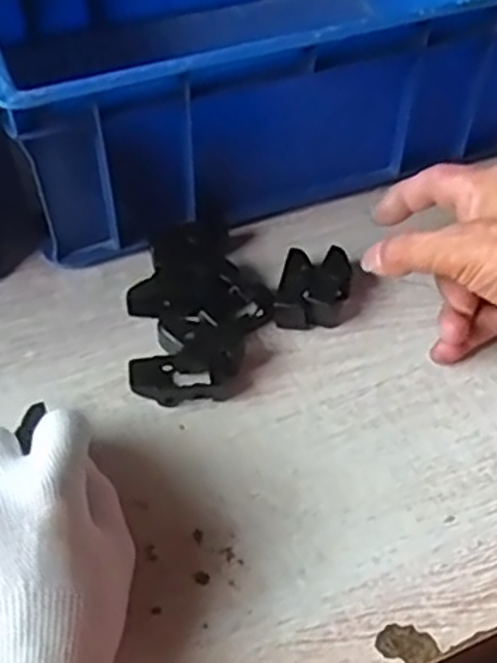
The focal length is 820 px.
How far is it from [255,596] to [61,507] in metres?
0.106

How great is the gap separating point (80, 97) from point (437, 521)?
27.7 centimetres

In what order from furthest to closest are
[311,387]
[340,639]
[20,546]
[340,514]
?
[311,387] > [340,514] > [340,639] > [20,546]

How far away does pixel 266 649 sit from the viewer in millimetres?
368

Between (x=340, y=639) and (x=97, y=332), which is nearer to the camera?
(x=340, y=639)

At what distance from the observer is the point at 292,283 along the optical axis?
48.0 centimetres

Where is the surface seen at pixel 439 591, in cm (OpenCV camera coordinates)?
(9.0, 12.2, 38.3)

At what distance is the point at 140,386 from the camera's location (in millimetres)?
437

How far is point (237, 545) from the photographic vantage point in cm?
39.8

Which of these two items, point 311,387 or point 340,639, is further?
point 311,387

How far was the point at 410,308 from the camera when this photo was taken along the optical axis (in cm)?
48.9

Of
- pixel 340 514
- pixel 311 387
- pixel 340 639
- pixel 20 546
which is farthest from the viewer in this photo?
pixel 311 387

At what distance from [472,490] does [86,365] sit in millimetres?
219

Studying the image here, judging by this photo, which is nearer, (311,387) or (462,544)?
(462,544)

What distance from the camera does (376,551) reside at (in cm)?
39.6

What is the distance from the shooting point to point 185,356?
0.458 metres

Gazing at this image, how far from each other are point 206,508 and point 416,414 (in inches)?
4.91

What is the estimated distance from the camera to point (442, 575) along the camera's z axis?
38.9cm

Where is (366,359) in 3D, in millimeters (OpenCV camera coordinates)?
(68, 16, 469)

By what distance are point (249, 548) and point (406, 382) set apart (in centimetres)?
13.1

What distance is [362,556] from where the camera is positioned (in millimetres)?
394

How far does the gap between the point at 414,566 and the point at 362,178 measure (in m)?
0.268

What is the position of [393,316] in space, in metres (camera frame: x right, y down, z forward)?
(0.087, -0.009, 0.489)
